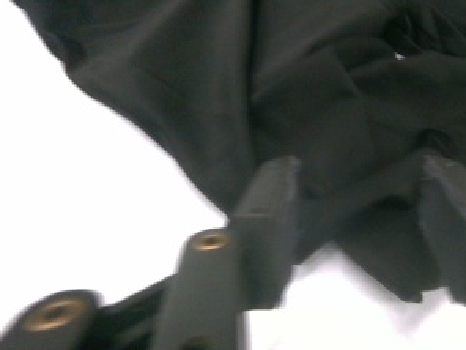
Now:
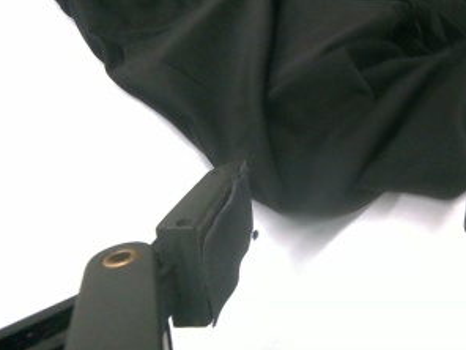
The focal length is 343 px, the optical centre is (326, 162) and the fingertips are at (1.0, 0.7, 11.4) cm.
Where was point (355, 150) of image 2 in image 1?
[345, 159]
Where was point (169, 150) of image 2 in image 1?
[140, 159]
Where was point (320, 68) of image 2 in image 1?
[306, 70]
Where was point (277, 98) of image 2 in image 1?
[262, 103]
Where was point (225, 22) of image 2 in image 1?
[199, 16]
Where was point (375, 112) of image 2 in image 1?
[364, 116]
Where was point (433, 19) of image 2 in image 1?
[425, 15]
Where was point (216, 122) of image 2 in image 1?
[193, 129]
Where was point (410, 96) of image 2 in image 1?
[401, 100]
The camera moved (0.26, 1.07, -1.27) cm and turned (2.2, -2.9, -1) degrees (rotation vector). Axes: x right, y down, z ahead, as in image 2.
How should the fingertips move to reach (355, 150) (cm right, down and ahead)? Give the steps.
In image 1: (345, 159)
Lens distortion: small
Without the rotation = (345, 159) rotated by (-2.2, 2.9, 1) degrees = (362, 173)
Parallax in y = 173 - 150 = 23 px
Pixels from centre = 173 - 162 = 11 px
Depth = (focal length * move down - pixels from centre * move ahead) / parallax = (343 * 1.07 - 11 * (-1.27)) / 23 = (367.01 - (-13.97)) / 23 = 380.98 / 23 = 16.6 cm
Right of the camera = (x - centre x) * depth / focal length = (355 - 326) * 16.6 / 343 = 1.4 cm
Down from the camera = (y - centre y) * depth / focal length = (150 - 162) * 16.6 / 343 = -0.6 cm
From the fingertips = (right, down, depth) - fingertips = (1.4, -0.6, 16.6) - (1.0, 0.7, 11.4) = (0.4, -1.3, 5.2) cm
Would closing now pinch that exact spot? no
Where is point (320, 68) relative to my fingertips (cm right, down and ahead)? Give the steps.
In image 1: (306, 70)
Lens distortion: small
Without the rotation = (306, 70) rotated by (-2.2, 2.9, 1) degrees = (325, 84)
Parallax in y = 84 - 68 = 16 px
Pixels from centre = 84 - 162 = -78 px
Depth = (focal length * move down - pixels from centre * move ahead) / parallax = (343 * 1.07 - (-78) * (-1.27)) / 16 = (367.01 - 99.06) / 16 = 267.95 / 16 = 16.7 cm
Right of the camera = (x - centre x) * depth / focal length = (320 - 326) * 16.7 / 343 = -0.3 cm
Down from the camera = (y - centre y) * depth / focal length = (68 - 162) * 16.7 / 343 = -4.6 cm
From the fingertips = (right, down, depth) - fingertips = (-0.3, -4.6, 16.7) - (1.0, 0.7, 11.4) = (-1.3, -5.3, 5.3) cm
Would closing now pinch that exact spot? no
